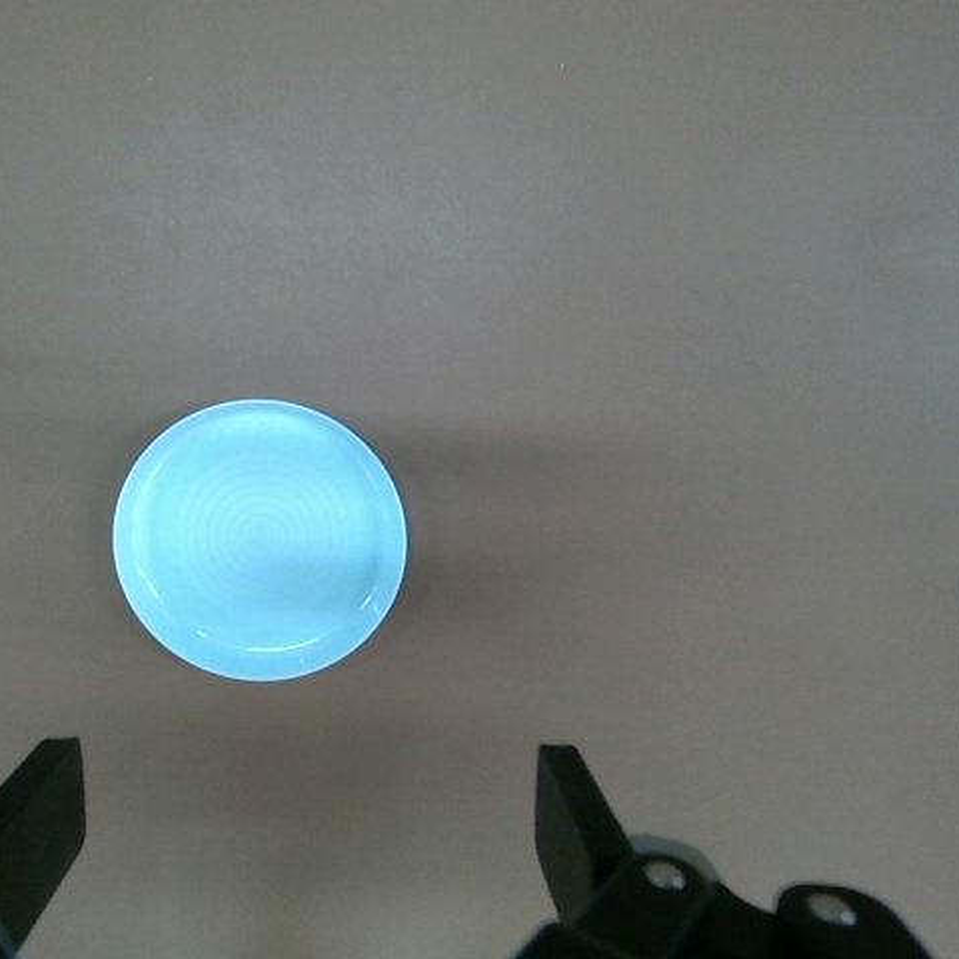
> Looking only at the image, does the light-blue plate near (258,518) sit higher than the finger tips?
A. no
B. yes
B
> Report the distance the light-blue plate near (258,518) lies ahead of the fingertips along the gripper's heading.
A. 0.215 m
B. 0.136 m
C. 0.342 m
C
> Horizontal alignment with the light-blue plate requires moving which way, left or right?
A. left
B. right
A
